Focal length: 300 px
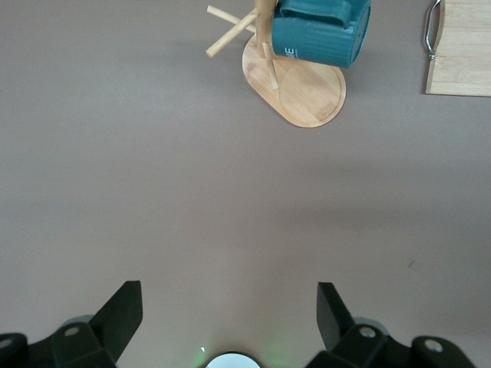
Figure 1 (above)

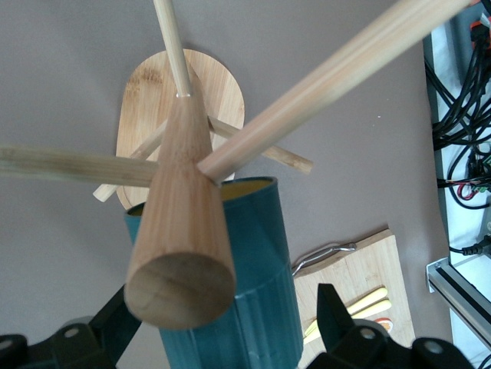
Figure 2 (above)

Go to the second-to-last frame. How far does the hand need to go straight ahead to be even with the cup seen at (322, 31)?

Roughly 183mm

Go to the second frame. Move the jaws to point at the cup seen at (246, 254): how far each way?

10mm to the right; 41mm up

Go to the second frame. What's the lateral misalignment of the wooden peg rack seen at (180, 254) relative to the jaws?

3mm to the left

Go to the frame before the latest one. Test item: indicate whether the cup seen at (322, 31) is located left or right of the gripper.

Right

